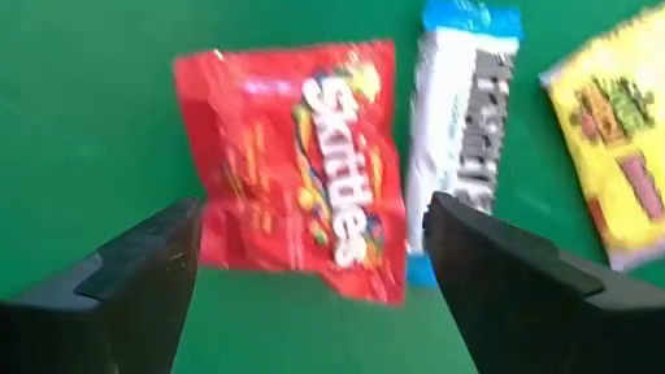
Need the left-right offset of the slim white-and-blue packet at <465, 121> wrt the fingertips. (in m) -> right by 0.048
What's the lateral misalignment of the red candy packet at <290, 166> relative to the jaws, in m? -> left by 0.007
Is the red candy packet at <290, 166> still farther away than 0.04 m along the line the tool tip is pointing? True or false? -> false
How much further along its pointing direction must the tool tip go to reach the level of the slim white-and-blue packet at <465, 121>, in m? Just the number. -> 0.030
